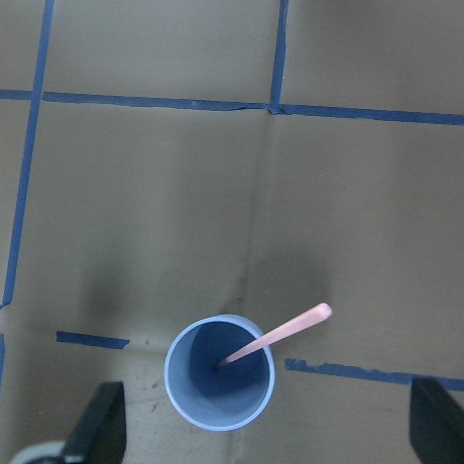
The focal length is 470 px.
how far should the hand go to the side and up or down to be in front of the cup at (218, 398)
In millimeters, please.
Left 23 mm, down 108 mm.
With 400 mm more along my pointing direction, would I still be short of the cup at (218, 398)?
No.
